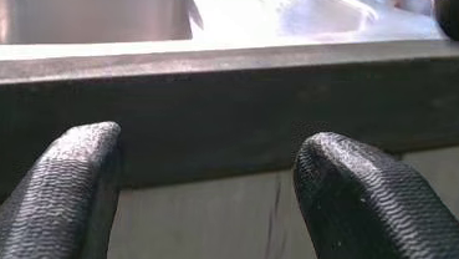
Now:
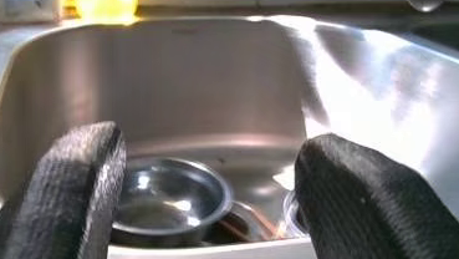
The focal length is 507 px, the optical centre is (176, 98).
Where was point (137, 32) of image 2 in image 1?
out of view
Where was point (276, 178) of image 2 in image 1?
hidden
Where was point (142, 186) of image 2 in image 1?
hidden
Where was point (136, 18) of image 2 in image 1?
out of view
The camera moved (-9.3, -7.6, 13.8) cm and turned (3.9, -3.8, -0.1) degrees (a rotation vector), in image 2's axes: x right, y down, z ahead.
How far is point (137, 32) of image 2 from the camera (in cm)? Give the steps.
Match in image 1: out of view, so can't triangulate
Depth by eye ≈ 63.8 cm
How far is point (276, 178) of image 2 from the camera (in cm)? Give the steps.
Match in image 1: hidden, so can't triangulate
Depth by eye ≈ 65.1 cm
